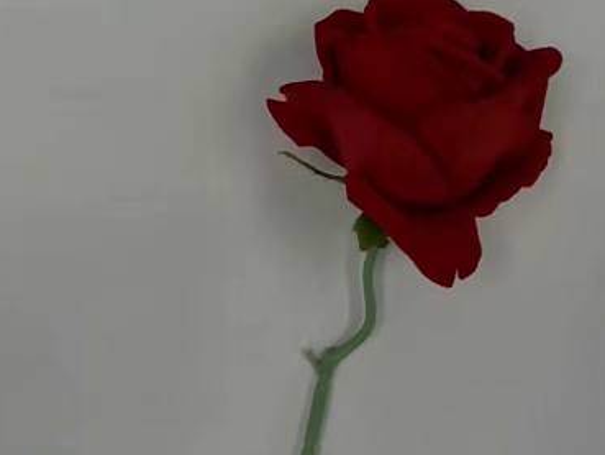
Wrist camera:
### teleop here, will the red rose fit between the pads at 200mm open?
Yes

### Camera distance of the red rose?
197mm

